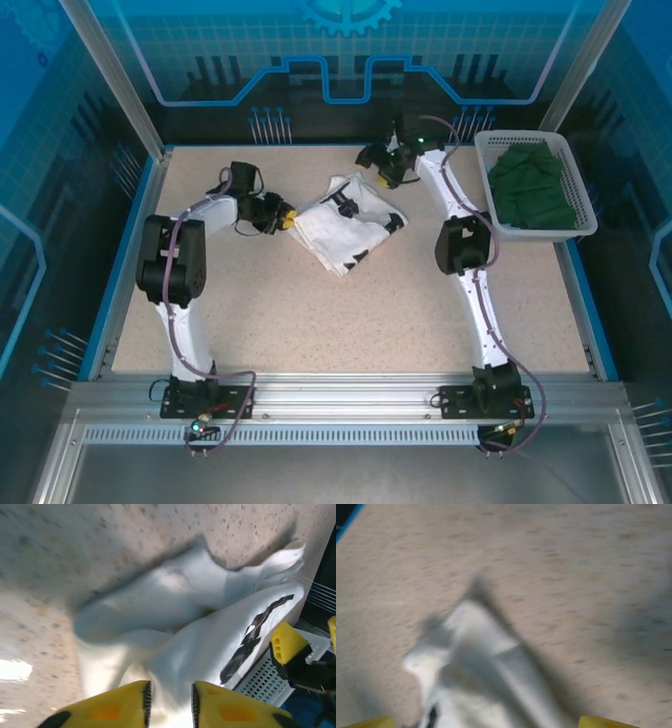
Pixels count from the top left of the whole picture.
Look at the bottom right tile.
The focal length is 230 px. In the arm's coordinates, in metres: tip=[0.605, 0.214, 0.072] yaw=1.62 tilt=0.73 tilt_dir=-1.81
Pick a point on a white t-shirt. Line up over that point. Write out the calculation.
White t-shirt: pixel (488, 692)
Where the gripper would land: (549, 681)
Offset right in the image ~ -0.034 m
Offset up in the image ~ -0.012 m
Image right, in the arm's axes = (cos(yaw), sin(yaw)) = (cos(1.62), sin(1.62)) = (-0.049, 0.999)
Image up, in the arm's axes = (-sin(yaw), cos(yaw)) = (-0.999, -0.049)
Move = offset right * image right + offset up * image up = -0.034 * (-0.049, 0.999) + (-0.012) * (-0.999, -0.049) = (0.014, -0.033) m
Goal = tip + move = (0.605, 0.214) + (0.014, -0.033) = (0.619, 0.181) m
Length of the move = sqrt(0.014**2 + (-0.033)**2) = 0.036 m
Lined up to begin with (within 0.02 m)? 0.036 >= 0.02, so no
